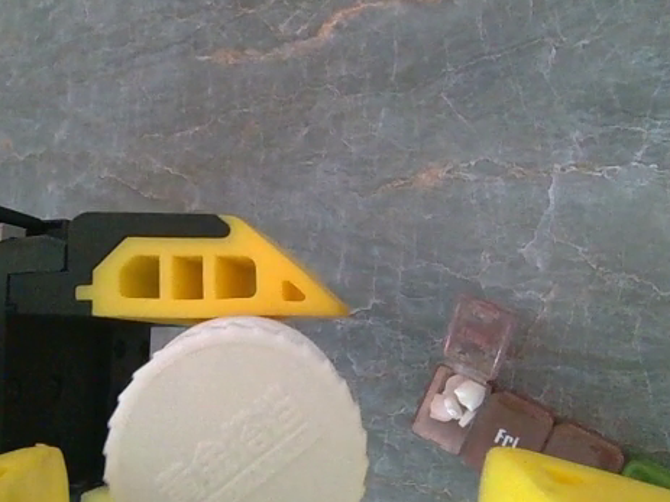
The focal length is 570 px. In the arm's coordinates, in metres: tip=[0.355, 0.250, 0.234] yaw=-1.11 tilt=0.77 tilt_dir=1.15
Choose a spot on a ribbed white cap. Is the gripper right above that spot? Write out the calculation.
Ribbed white cap: at (239, 454)
Spot straight below the gripper: (274, 474)
Offset right in the picture: about -0.001 m
Offset up in the picture: about 0.005 m
Picture right, in the arm's axes = (cos(yaw), sin(yaw)) = (cos(-1.11), sin(-1.11)) = (0.445, -0.896)
Picture up, in the arm's axes = (-sin(yaw), cos(yaw)) = (0.896, 0.445)
Move = offset right * picture right + offset up * picture up = -0.001 * (0.445, -0.896) + 0.005 * (0.896, 0.445) = (0.004, 0.003) m
Goal = tip + move = (0.355, 0.250) + (0.004, 0.003) = (0.359, 0.253) m
Distance to move = sqrt(0.004^2 + 0.003^2) = 0.005 m
Lined up (within 0.02 m)? 0.005 < 0.02, so yes
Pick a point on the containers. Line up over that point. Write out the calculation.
Containers: at (527, 426)
Spot straight below the gripper: (274, 474)
Offset right in the picture: about 0.010 m
Offset up in the picture: about -0.020 m, ignoring height (the point only appears above the landing spot because of the viewpoint)
Picture right, in the arm's axes = (cos(yaw), sin(yaw)) = (cos(-1.11), sin(-1.11)) = (0.445, -0.896)
Picture up, in the arm's axes = (-sin(yaw), cos(yaw)) = (0.896, 0.445)
Move = offset right * picture right + offset up * picture up = 0.010 * (0.445, -0.896) + (-0.020) * (0.896, 0.445) = (-0.013, -0.018) m
Goal = tip + move = (0.355, 0.250) + (-0.013, -0.018) = (0.342, 0.232) m
Distance to move = sqrt((-0.013)^2 + (-0.018)^2) = 0.022 m
Lined up before the move (within 0.02 m)? 0.022 >= 0.02, so no
